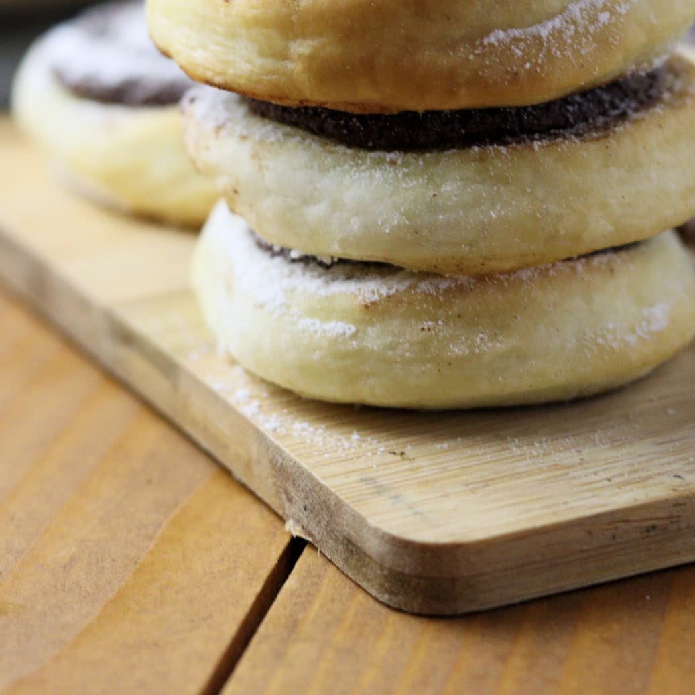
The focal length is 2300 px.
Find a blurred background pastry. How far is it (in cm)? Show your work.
Pixel: (111, 114)
Edge pixels: (59, 27), (180, 224)
Size in pixels = sqrt((180 - 59)^2 + (224 - 27)^2) = 231 px
True size: about 4.1 cm
Distance from the camera = focal length * true size / size in pixels = 2300 * 4.1 / 231 = 40.8 cm
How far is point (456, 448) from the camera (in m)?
0.309
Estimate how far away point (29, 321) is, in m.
0.381
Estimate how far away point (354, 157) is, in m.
0.313
